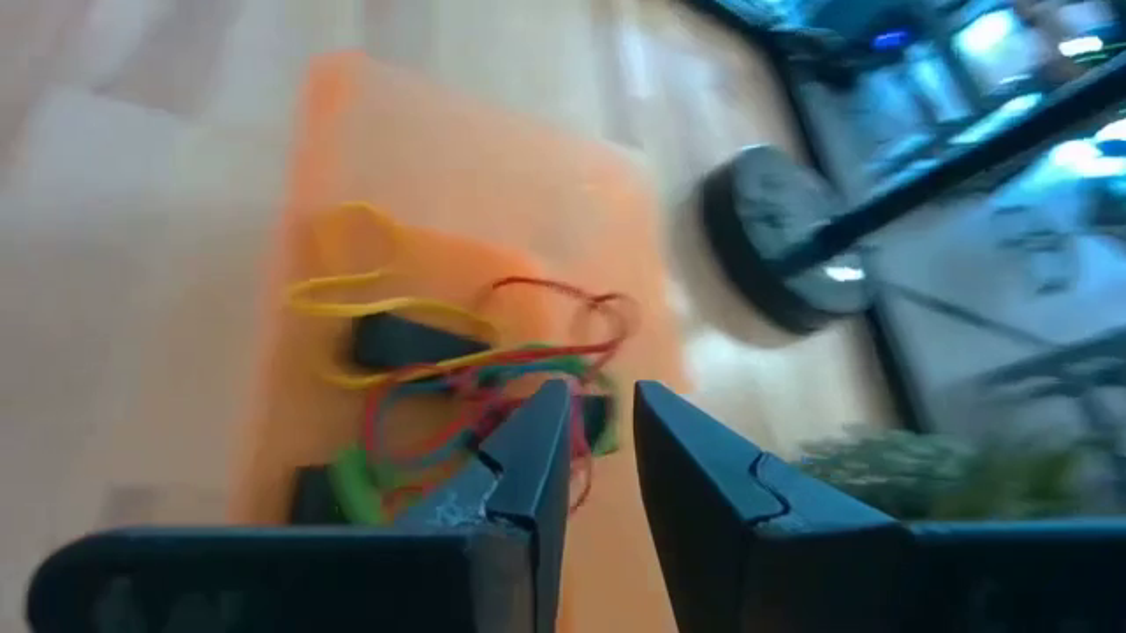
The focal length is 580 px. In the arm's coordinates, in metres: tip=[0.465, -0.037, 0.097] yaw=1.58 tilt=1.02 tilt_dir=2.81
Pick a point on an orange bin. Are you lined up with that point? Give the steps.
Orange bin: pixel (521, 201)
Spot straight below the gripper: (433, 522)
Offset right in the image: about 0.024 m
Offset up in the image: about 0.153 m
Image right, in the arm's axes = (cos(yaw), sin(yaw)) = (cos(1.58), sin(1.58)) = (-0.009, 1.000)
Image up, in the arm's axes = (-sin(yaw), cos(yaw)) = (-1.000, -0.009)
Move = offset right * image right + offset up * image up = 0.024 * (-0.009, 1.000) + 0.153 * (-1.000, -0.009) = (-0.153, 0.023) m
Target = tip + move = (0.465, -0.037) + (-0.153, 0.023) = (0.312, -0.014) m
Length of the move = sqrt((-0.153)^2 + 0.023^2) = 0.155 m
Lined up (within 0.02 m)? 0.155 >= 0.02, so no
